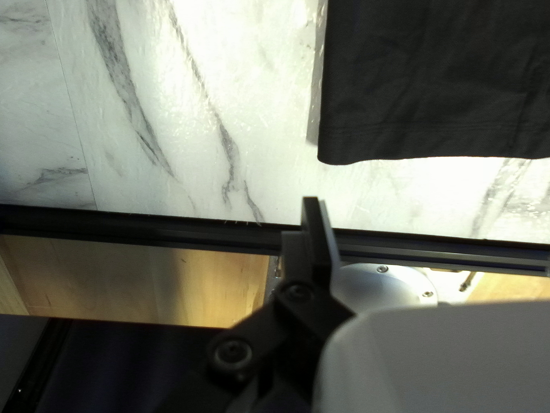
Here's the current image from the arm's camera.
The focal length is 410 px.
sensor-to-hem located at 433,141 distance (centimetres)	27.0
viewer distance to the point at 123,176 (centimetres)	29.8
the point at 191,40 z distance from camera (centimetres)	23.7
measured depth of the point at 275,36 (centimetres)	23.6
